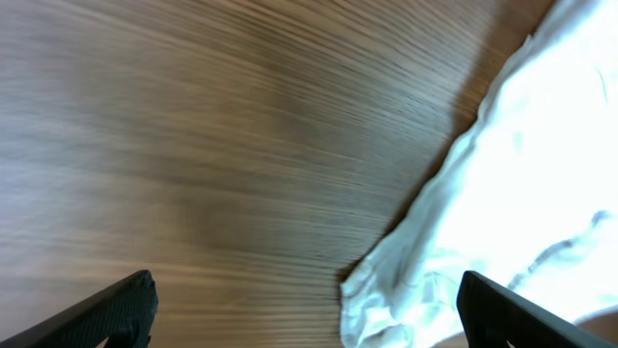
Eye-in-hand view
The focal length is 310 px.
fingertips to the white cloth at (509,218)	21.9 cm
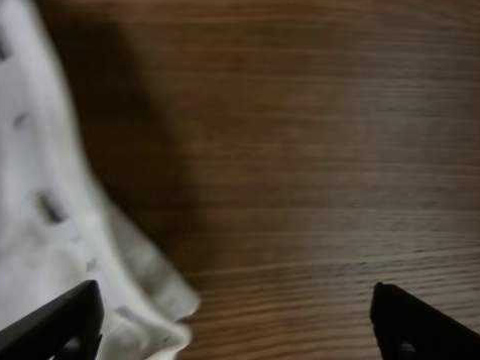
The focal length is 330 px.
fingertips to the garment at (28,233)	10.7 cm
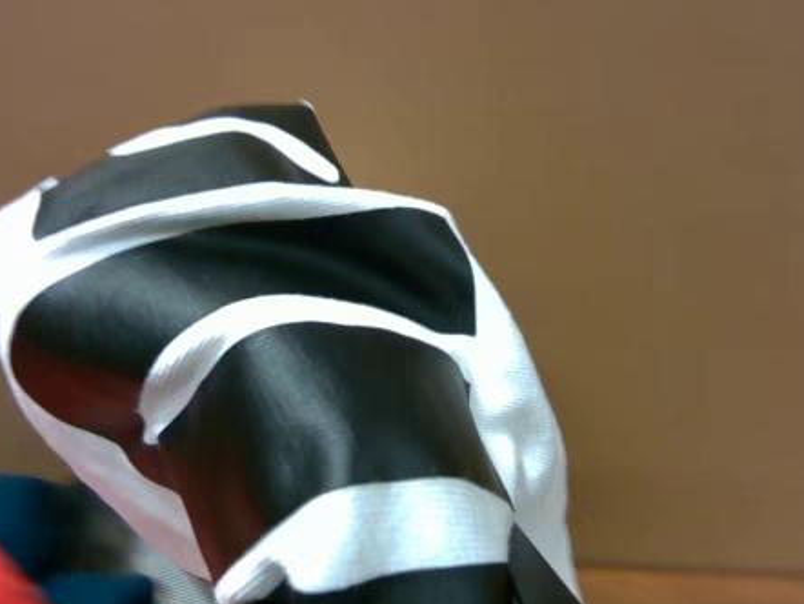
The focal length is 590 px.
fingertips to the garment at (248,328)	4.3 cm
